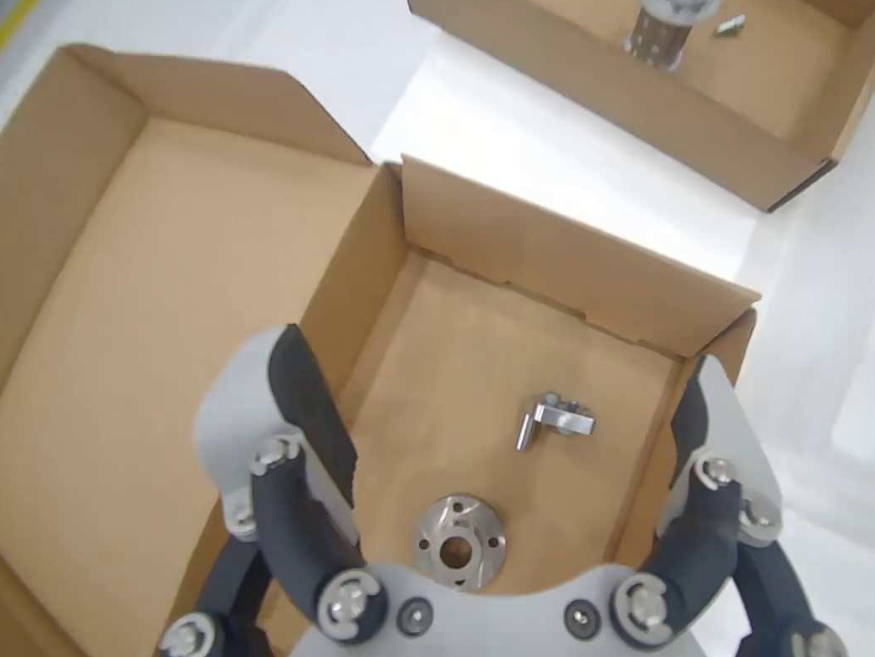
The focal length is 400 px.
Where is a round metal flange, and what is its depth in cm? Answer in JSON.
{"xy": [461, 542], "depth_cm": 24.7}
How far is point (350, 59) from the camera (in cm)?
92.6
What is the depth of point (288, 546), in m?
0.07
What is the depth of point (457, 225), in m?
0.24
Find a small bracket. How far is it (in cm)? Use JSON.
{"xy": [559, 418], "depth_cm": 24.3}
